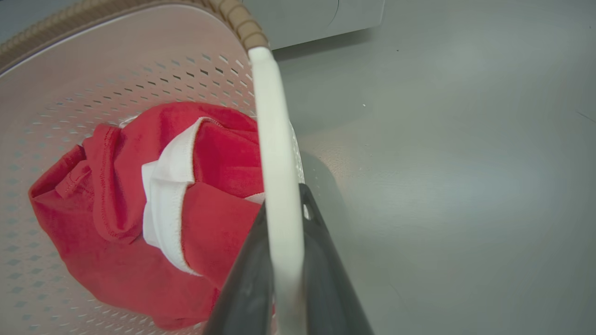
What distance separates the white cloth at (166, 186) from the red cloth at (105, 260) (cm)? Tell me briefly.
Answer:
It's about 14.2 centimeters.
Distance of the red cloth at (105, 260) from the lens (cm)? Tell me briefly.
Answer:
That's 20.4 centimeters.
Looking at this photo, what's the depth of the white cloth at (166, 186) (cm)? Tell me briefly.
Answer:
The depth is 13.8 centimeters.
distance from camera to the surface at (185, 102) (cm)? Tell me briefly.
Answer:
About 21.3 centimeters.
